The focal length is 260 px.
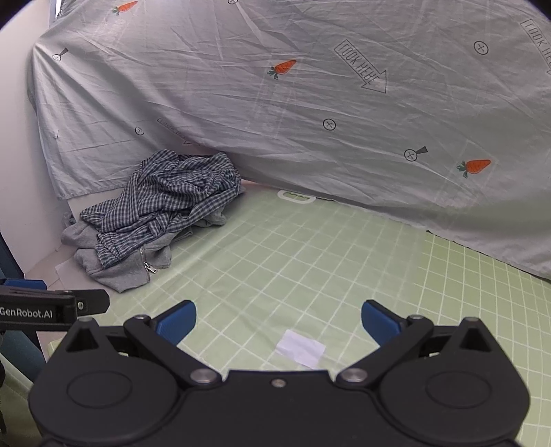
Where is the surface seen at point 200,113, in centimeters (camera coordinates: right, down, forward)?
(-20.3, -31.4, 57.9)

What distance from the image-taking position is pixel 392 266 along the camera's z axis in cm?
42.3

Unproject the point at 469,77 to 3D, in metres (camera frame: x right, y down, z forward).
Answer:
(0.341, -0.293, 0.306)

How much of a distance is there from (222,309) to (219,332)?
0.133 ft

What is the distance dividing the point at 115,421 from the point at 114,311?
411 mm

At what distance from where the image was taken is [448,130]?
1.279 feet

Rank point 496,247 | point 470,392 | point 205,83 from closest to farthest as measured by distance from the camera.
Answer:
point 470,392 < point 496,247 < point 205,83

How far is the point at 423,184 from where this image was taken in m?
0.48

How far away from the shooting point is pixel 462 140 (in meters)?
0.38

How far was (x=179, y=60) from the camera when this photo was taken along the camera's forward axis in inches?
19.74

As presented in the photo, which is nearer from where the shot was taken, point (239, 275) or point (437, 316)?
point (437, 316)

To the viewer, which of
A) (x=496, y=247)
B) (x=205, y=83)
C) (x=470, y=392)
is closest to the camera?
(x=470, y=392)

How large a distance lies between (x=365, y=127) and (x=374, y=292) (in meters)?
0.33

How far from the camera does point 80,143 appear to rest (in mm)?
445

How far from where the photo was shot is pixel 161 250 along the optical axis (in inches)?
18.38

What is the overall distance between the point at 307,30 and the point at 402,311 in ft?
1.89

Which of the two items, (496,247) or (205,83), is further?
(205,83)

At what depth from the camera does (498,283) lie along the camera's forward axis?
0.36 metres

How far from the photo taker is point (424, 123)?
413 mm

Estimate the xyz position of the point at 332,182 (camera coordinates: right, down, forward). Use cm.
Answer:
(12.0, -13.1, 58.9)

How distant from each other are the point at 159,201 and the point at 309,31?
1.603 feet

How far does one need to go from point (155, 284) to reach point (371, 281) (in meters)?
0.36

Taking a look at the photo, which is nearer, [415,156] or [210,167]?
[415,156]
